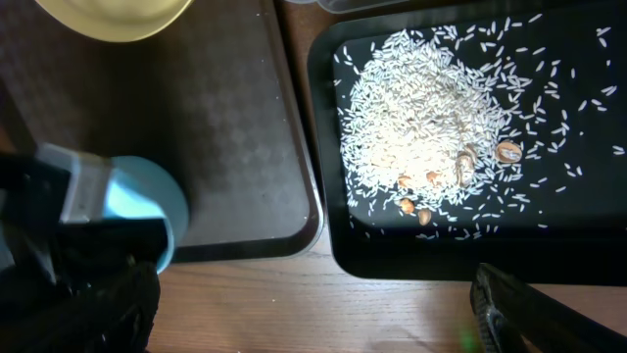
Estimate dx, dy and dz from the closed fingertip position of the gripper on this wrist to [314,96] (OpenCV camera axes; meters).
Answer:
(0.003, -0.091, 0.135)

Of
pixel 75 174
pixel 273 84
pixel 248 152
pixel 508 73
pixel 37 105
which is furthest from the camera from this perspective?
pixel 37 105

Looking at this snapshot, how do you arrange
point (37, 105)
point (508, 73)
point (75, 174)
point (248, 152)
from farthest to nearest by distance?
1. point (37, 105)
2. point (248, 152)
3. point (508, 73)
4. point (75, 174)

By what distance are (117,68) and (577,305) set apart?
1.447 feet

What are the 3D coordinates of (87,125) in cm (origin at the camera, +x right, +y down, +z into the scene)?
(-21.4, -4.8, 30.2)

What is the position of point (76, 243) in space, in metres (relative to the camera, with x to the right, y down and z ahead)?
(-0.149, 0.044, 0.201)

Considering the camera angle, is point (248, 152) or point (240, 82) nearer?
point (240, 82)

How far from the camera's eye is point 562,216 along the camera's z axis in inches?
9.35

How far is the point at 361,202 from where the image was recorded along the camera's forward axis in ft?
0.885

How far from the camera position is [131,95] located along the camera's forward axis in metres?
0.280

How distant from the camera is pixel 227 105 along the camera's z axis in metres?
0.263

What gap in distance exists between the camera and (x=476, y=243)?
0.259 metres

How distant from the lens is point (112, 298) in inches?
2.94

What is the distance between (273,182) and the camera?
0.280 m

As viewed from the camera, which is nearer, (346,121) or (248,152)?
(346,121)

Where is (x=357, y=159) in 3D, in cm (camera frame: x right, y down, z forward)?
(3.7, -1.3, 25.6)

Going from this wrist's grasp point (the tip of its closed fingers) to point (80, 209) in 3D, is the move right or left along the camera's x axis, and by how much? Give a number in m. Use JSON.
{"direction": "left", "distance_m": 0.139}

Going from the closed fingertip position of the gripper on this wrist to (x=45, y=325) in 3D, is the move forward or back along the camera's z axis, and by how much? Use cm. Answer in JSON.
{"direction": "back", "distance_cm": 3.5}

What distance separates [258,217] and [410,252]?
13.9 cm

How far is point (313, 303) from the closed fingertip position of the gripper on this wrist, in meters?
0.252

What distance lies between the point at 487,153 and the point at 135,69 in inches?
11.45

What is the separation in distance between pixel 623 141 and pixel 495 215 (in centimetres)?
9.2

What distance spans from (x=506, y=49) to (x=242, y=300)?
0.331 m

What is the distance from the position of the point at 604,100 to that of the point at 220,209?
12.00 inches

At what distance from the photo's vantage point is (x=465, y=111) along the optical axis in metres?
0.223

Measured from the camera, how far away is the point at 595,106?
8.17 inches
